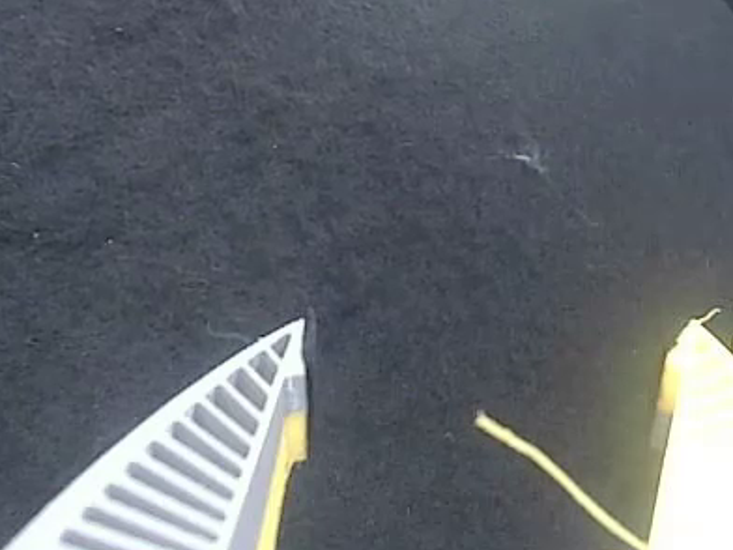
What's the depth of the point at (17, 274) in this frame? The point at (17, 274) has a depth from the camera of 19.8 cm.
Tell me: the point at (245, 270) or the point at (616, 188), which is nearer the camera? Checking the point at (245, 270) against the point at (616, 188), the one with less depth is the point at (245, 270).
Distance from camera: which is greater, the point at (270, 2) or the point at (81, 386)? Checking the point at (270, 2) against the point at (81, 386), the farther from the camera turns out to be the point at (270, 2).
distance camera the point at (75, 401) From where the picture was taken, the point at (75, 401) is about 19.1 cm away.
